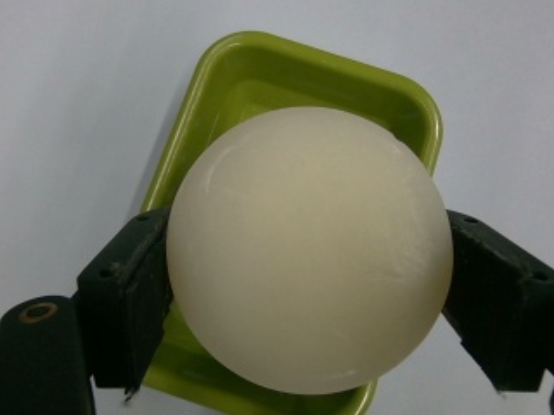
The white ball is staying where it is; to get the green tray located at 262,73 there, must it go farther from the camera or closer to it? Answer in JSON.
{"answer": "closer"}

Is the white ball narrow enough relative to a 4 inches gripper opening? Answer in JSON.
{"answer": true}

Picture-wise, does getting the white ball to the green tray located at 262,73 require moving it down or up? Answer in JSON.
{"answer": "up"}

